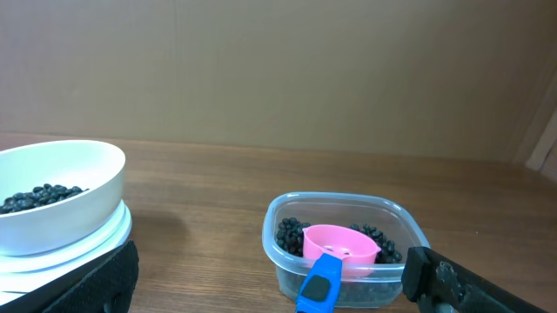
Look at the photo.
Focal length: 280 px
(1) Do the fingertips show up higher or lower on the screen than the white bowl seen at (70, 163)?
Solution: lower
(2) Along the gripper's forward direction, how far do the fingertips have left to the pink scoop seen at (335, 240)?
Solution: approximately 7.0 inches
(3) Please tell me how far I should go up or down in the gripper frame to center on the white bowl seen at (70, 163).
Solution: down by 3.7 inches
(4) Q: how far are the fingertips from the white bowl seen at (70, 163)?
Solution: approximately 15.3 inches
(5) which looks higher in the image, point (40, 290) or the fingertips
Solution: the fingertips
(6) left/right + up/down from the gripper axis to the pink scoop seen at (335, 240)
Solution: right by 2.6 inches, then down by 5.8 inches
